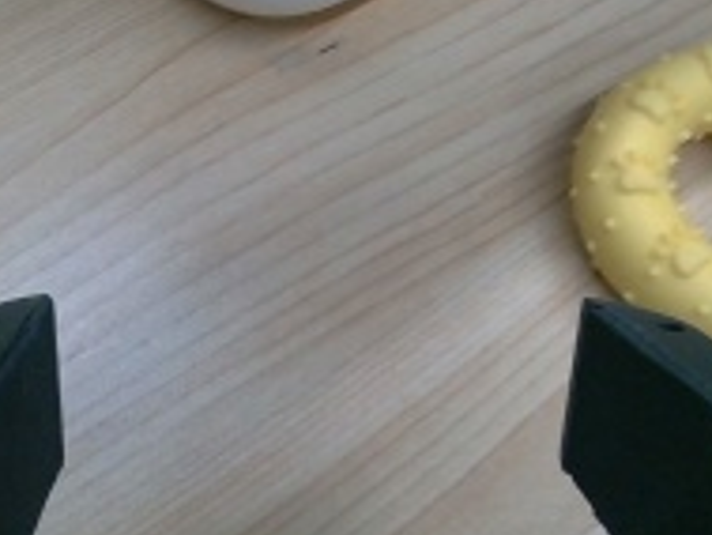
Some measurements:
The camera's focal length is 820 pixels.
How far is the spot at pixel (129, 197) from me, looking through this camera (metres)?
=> 0.177 metres, roughly.
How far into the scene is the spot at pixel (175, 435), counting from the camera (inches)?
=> 6.2 inches, roughly.
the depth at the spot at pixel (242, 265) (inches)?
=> I'd say 6.9 inches.
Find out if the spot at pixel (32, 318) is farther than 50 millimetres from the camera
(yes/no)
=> yes
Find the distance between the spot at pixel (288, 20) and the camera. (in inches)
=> 8.0 inches.
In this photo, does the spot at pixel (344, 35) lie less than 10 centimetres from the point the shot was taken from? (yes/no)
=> no
